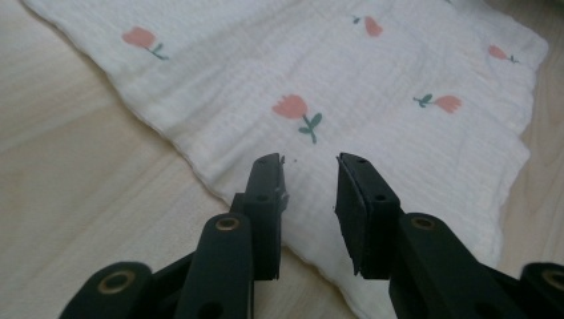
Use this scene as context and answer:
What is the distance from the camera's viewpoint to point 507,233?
0.144m

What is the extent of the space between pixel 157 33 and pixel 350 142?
0.117 m

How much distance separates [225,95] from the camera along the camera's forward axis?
144 millimetres

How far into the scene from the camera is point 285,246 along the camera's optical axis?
0.385 ft

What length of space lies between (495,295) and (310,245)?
76 millimetres

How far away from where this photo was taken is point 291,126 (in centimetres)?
14.5

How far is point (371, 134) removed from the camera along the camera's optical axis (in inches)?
6.05

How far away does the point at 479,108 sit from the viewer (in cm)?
18.4

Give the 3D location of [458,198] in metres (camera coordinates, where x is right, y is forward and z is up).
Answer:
(0.090, 0.147, -0.020)

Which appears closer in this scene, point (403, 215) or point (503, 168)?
point (403, 215)

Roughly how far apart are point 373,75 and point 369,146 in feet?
0.174

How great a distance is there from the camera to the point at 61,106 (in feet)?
0.402

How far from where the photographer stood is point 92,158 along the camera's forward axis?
11.6cm

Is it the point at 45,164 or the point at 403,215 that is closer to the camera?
the point at 403,215

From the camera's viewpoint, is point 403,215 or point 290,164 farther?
point 290,164

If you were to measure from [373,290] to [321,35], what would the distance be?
14.8cm

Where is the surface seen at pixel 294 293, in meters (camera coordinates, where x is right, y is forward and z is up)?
(0.005, 0.110, -0.051)
